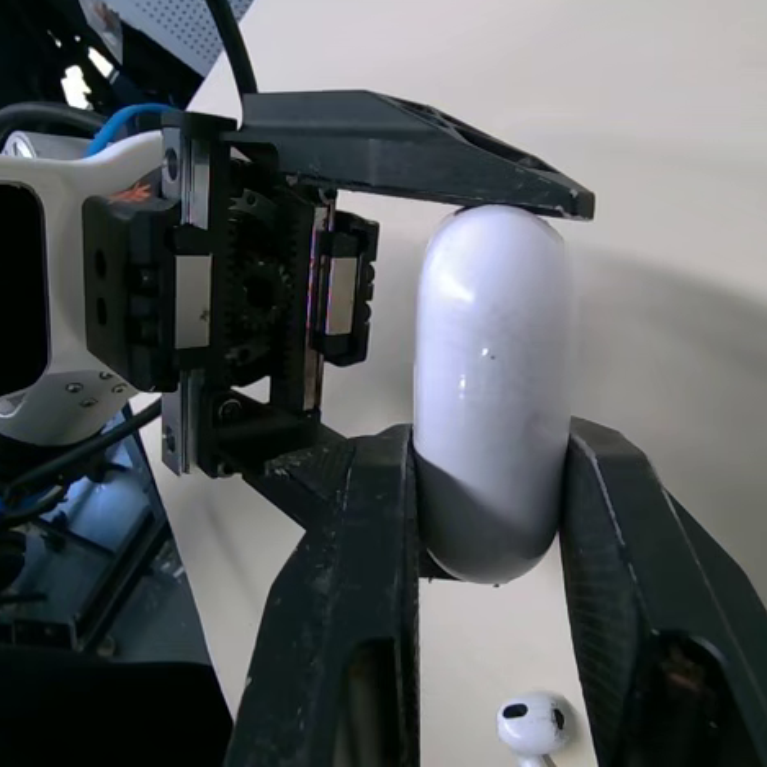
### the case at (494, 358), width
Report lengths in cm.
~2.0 centimetres

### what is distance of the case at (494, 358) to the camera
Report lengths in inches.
~3.0 inches

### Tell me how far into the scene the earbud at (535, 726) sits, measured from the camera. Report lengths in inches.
~6.2 inches

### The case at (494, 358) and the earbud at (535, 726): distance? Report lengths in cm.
~12.2 centimetres

